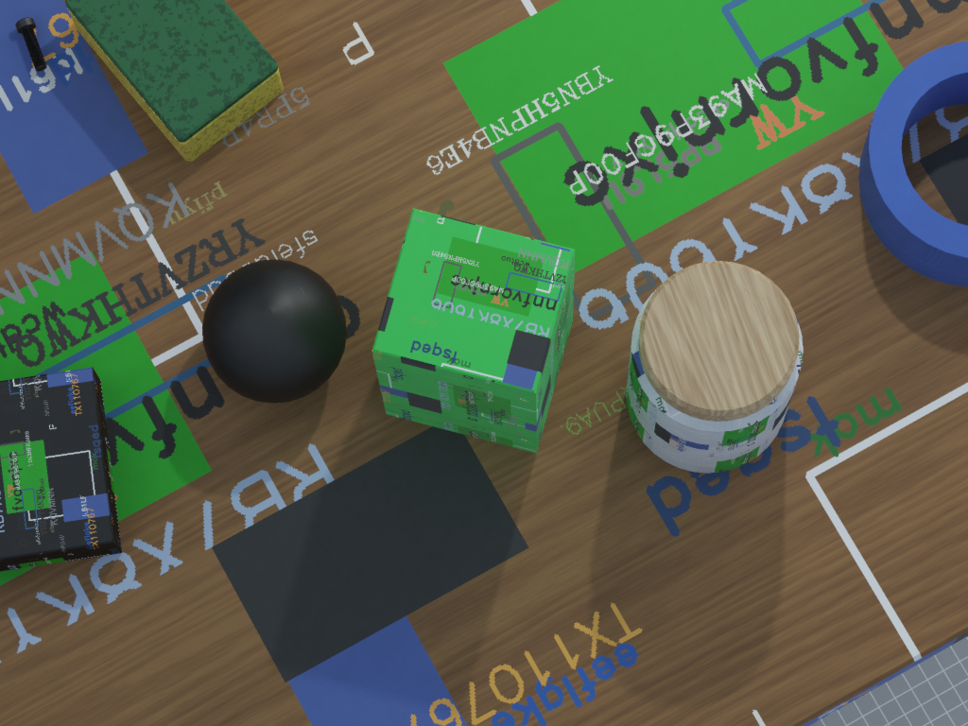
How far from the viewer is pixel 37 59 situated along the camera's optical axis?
58.79 inches

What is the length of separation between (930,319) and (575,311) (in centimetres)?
16.8

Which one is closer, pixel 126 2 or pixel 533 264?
pixel 533 264

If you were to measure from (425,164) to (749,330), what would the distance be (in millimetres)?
216

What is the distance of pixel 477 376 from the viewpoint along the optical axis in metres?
1.331

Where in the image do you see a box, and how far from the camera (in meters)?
[475, 330], 1.336 meters

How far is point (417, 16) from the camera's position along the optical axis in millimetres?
1502

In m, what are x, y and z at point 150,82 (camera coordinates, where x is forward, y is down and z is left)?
(1.458, -0.132, 0.157)

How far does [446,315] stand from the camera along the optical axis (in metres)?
1.337

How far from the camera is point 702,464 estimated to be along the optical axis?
4.666 feet

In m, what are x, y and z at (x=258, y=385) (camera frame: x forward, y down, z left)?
(1.410, 0.010, 0.103)

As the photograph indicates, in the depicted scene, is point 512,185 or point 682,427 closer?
point 682,427

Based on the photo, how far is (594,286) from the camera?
1.468 m

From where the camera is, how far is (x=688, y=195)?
4.850 ft

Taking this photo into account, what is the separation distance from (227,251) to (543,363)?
21.3cm

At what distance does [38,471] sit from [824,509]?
36.5 centimetres

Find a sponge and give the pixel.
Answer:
[182,64]

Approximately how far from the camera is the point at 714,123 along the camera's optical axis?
148.7cm
